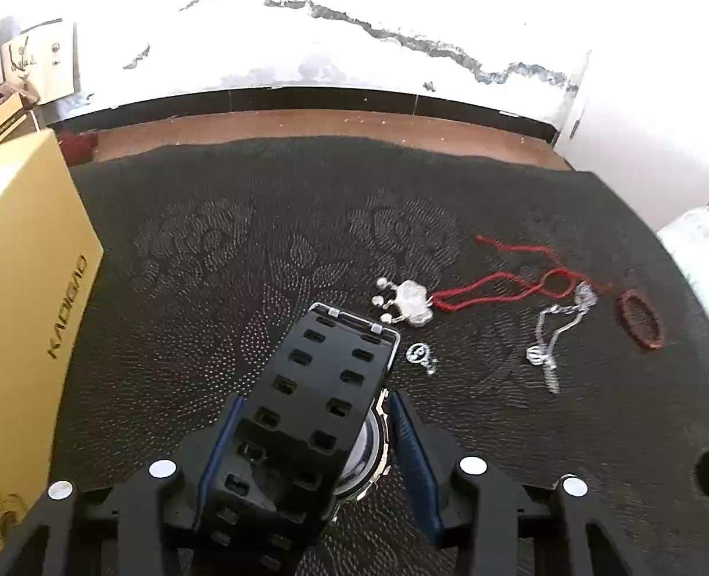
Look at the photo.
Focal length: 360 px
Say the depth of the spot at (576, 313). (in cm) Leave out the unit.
25
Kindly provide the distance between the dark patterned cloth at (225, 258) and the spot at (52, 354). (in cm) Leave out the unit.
13
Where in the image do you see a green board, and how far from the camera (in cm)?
not found
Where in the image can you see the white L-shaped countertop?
not visible
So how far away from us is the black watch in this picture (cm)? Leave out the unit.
8
